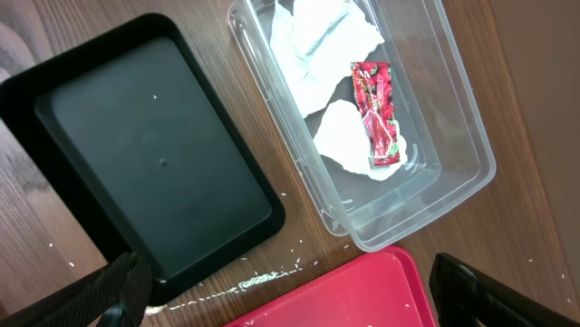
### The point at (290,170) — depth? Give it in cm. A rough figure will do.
38 cm

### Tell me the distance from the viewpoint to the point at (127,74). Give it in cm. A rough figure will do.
33 cm

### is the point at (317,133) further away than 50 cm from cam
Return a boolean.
False

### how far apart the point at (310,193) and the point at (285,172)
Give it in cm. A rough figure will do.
4 cm

